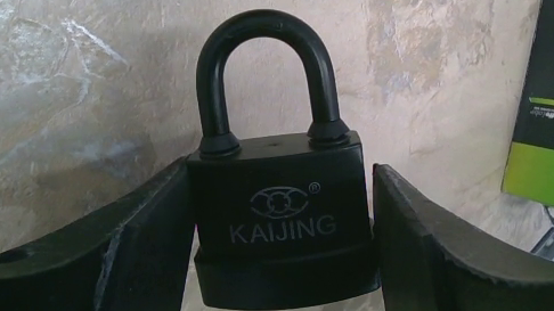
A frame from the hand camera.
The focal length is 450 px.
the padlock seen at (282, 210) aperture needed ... 2.0 inches
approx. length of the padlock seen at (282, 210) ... 3.3 inches
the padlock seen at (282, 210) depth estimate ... 4.9 inches
